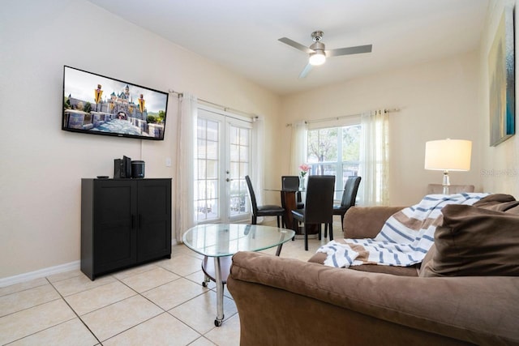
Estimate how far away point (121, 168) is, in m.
2.561
